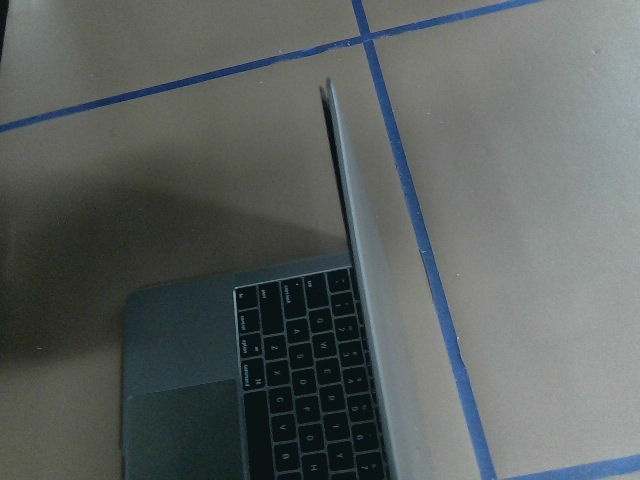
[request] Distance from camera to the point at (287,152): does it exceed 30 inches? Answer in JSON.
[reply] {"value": false}
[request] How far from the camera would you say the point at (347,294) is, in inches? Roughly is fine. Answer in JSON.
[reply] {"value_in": 14}
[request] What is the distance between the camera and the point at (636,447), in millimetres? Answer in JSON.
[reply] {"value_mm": 304}
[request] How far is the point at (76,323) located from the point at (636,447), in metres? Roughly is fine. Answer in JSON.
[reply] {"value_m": 0.43}
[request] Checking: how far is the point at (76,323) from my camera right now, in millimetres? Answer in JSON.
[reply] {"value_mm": 389}
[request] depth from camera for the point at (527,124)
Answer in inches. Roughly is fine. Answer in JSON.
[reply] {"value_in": 16}
